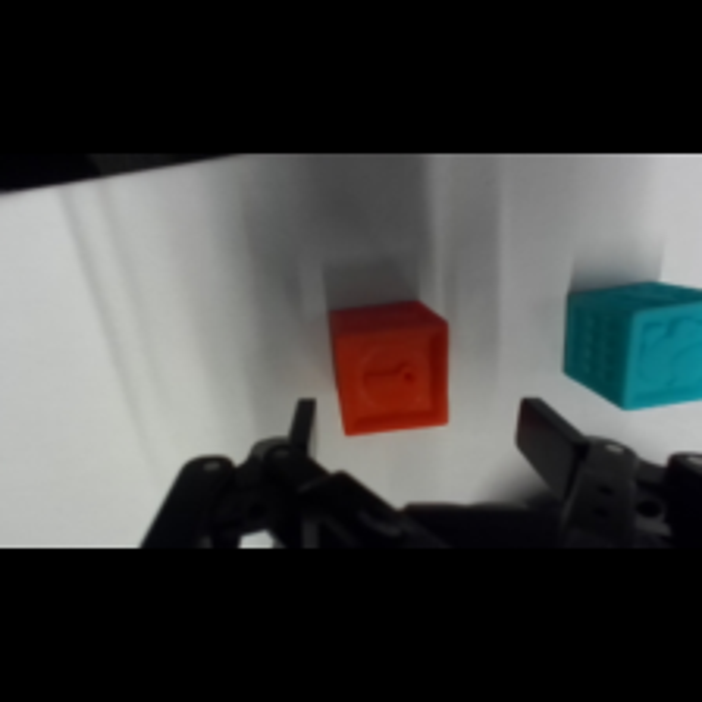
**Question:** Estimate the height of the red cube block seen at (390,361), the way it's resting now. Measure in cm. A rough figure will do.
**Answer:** 5 centimetres

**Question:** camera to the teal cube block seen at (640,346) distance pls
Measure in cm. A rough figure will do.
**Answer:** 20 centimetres

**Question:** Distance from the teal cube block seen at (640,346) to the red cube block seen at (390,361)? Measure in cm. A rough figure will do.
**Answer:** 13 centimetres

